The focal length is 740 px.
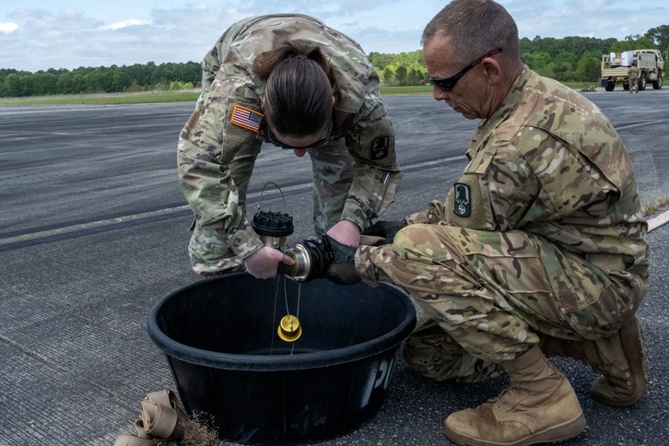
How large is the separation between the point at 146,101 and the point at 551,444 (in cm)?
3540

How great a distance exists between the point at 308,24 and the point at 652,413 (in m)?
2.22

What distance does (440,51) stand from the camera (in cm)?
258

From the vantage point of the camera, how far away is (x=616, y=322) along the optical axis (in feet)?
8.51

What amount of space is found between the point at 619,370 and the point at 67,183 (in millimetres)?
7178

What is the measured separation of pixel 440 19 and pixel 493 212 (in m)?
0.71

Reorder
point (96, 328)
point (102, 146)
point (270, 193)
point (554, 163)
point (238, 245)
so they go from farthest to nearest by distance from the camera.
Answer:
point (102, 146) → point (270, 193) → point (96, 328) → point (238, 245) → point (554, 163)

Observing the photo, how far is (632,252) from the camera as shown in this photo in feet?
8.41

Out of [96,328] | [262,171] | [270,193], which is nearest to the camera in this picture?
[96,328]

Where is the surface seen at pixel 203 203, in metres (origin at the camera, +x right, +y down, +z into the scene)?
(-0.53, -0.08, 3.00)

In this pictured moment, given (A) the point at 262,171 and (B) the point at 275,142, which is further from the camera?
(A) the point at 262,171

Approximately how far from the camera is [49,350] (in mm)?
3483

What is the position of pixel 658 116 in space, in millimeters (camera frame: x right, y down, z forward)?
(7836, -2575, 17762)

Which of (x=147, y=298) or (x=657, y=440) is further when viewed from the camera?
(x=147, y=298)

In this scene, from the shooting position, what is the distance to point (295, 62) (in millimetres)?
2719

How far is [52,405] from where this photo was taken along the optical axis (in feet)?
9.61

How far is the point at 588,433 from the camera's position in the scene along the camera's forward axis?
2.68m

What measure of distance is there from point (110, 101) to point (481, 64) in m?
37.5

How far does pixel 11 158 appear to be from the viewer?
11.2 metres

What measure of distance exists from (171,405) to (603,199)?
1.65 metres

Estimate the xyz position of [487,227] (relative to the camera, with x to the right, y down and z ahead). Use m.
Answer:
(0.52, 0.01, 2.52)

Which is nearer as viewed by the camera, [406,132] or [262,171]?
[262,171]

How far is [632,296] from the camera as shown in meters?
2.57
